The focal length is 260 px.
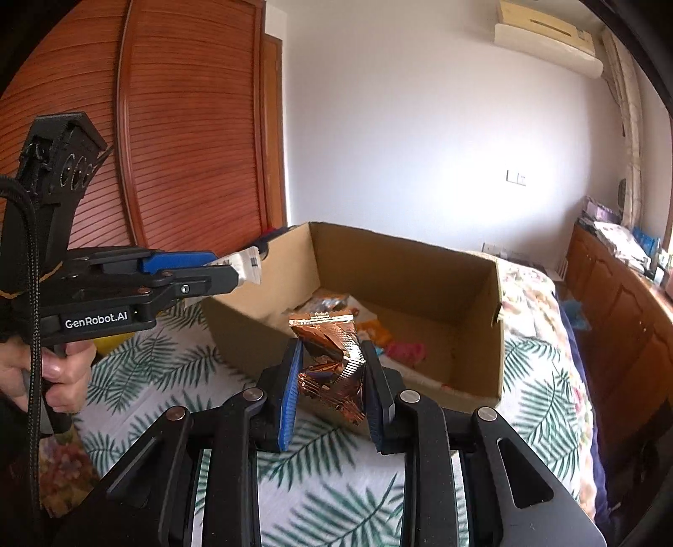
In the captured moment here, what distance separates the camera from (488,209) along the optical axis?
5.327 ft

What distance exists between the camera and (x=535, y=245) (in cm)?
154.1

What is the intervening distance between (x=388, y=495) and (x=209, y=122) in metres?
1.20

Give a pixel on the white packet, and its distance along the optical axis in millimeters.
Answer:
(248, 263), 172 millimeters

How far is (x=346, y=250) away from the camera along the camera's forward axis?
1.354 ft

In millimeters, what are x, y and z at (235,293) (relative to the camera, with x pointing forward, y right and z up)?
(312, -118, -18)

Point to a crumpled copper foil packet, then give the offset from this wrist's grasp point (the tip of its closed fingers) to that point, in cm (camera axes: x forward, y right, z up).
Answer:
(335, 362), offset (-2.4, 0.1, 0.2)

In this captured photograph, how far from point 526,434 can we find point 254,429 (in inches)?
12.31

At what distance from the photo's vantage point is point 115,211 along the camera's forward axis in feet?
2.04

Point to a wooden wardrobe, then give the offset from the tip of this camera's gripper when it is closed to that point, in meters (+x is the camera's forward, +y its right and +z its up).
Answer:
(168, 126), offset (0.547, -0.575, 0.581)

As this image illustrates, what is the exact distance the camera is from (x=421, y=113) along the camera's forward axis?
4.961 feet

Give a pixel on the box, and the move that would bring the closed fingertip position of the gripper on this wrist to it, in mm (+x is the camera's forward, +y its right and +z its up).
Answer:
(475, 269), offset (187, 200, 49)

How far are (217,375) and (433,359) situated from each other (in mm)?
287

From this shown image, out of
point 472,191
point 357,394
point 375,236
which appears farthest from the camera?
point 472,191

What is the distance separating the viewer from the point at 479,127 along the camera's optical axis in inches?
53.97

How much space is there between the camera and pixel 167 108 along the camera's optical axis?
25.10 inches

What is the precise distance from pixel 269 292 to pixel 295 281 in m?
0.06

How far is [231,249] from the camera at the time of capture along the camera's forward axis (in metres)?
1.16

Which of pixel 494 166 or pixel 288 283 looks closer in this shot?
pixel 288 283

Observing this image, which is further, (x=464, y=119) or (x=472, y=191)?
(x=472, y=191)

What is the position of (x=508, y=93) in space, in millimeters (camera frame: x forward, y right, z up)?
(1126, 1258, 1300)
